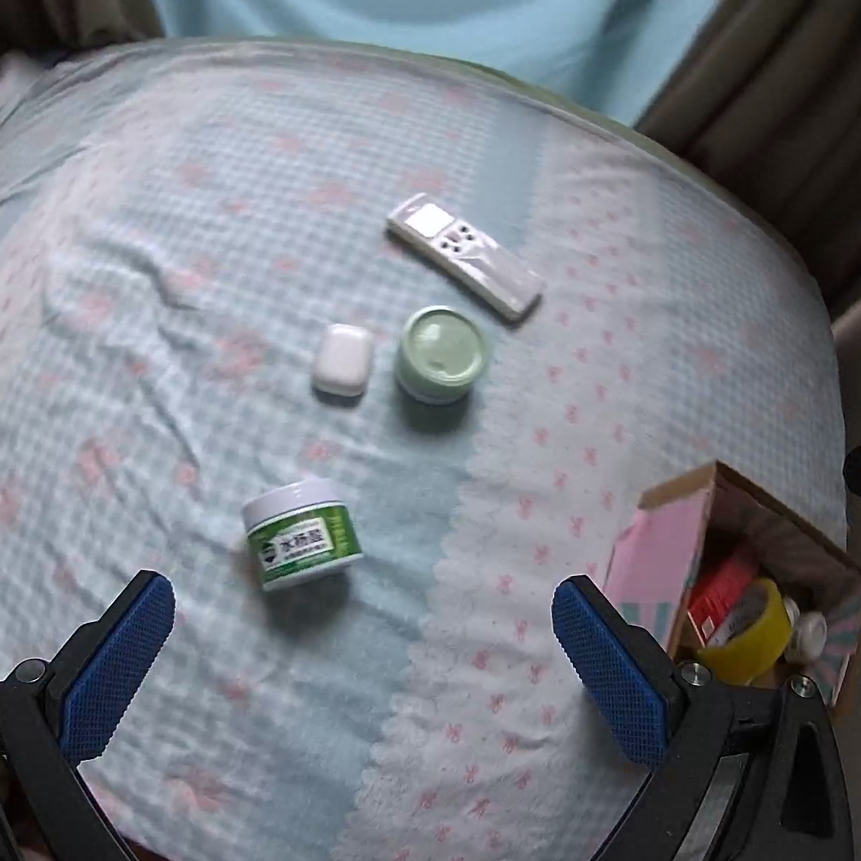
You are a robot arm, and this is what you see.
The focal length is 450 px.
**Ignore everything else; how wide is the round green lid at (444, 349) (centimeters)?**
6.3 centimeters.

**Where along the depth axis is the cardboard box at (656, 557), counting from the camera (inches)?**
10.6 inches.

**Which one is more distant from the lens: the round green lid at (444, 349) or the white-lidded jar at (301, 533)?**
The round green lid.

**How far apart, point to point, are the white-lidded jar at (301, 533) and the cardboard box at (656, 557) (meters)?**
0.249 meters.

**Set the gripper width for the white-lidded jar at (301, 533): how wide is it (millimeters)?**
64 millimeters.

